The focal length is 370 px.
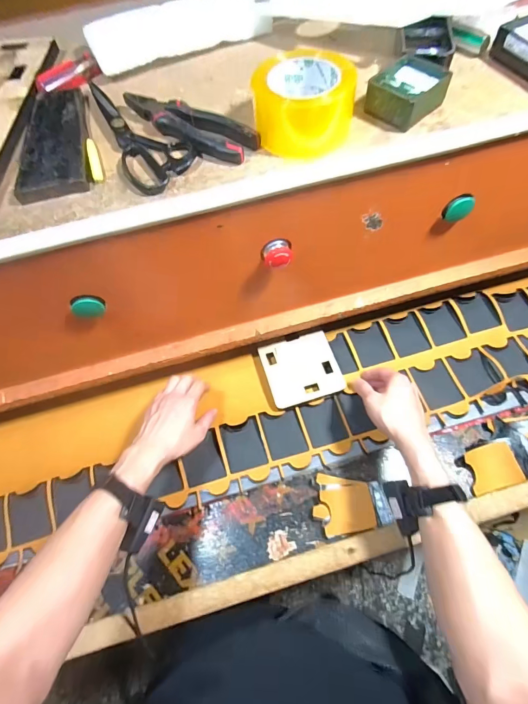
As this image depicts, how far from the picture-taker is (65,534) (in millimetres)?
388

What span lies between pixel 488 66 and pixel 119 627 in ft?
2.979

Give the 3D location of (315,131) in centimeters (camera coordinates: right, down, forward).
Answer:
(5.8, -24.8, 41.3)

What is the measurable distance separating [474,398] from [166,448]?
0.517 m

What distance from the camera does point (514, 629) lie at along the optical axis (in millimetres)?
345

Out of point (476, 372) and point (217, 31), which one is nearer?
point (217, 31)

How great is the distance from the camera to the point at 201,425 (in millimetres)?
573

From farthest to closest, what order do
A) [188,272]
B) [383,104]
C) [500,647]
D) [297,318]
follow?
[188,272], [297,318], [383,104], [500,647]

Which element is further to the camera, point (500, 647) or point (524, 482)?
point (524, 482)

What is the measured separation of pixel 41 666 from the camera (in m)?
0.313

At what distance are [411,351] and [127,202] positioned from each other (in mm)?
540

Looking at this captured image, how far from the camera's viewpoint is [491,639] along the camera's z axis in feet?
1.135

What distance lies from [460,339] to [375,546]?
1.318 ft

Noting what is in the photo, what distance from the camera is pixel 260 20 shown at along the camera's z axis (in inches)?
21.67

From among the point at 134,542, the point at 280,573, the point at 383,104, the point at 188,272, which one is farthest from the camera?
the point at 188,272

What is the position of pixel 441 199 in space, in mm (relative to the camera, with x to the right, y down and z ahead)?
(238, -205, 495)

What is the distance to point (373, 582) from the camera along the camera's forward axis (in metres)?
1.336

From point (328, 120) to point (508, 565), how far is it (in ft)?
5.359

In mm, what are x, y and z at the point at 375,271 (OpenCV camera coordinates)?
(180, -131, 594)

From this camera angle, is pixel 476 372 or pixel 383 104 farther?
pixel 476 372

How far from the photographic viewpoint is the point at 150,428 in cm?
53.7

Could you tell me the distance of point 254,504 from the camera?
61.0cm

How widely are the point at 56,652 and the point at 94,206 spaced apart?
1.431 feet
